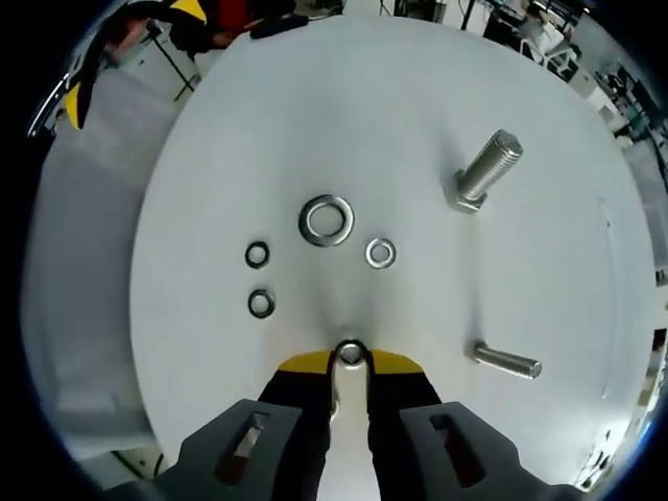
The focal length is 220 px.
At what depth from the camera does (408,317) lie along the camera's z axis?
0.13 metres

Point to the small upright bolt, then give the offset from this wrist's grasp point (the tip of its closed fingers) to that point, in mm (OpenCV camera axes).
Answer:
(506,361), offset (89, -2, -37)

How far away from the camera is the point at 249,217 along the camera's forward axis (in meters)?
0.15

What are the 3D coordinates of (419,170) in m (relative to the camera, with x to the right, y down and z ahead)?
(0.058, -0.064, 0.151)

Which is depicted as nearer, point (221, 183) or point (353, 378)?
point (353, 378)

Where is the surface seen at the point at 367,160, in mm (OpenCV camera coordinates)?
(19, -71, 155)

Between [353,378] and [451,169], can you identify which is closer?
[353,378]

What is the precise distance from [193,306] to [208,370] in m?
0.05

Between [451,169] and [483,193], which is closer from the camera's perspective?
[483,193]

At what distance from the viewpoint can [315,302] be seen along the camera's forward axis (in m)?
0.13

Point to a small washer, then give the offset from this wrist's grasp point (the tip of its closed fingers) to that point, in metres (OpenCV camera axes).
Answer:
(352, 354), offset (0.002, -0.002, 0.000)

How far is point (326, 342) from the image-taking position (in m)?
0.13

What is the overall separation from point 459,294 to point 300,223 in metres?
0.12

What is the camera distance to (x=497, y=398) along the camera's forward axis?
0.364ft

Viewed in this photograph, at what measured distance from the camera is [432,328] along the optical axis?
0.418ft

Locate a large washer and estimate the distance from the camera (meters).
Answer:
[326,219], 0.145 meters

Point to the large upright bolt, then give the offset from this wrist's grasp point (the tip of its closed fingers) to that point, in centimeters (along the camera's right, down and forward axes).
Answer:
(482, 170), offset (7.8, -11.2, -2.1)

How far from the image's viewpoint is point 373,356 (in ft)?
0.32

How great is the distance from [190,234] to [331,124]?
0.15 metres

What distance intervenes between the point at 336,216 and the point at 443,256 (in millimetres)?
76

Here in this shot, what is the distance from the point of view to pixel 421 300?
132 mm
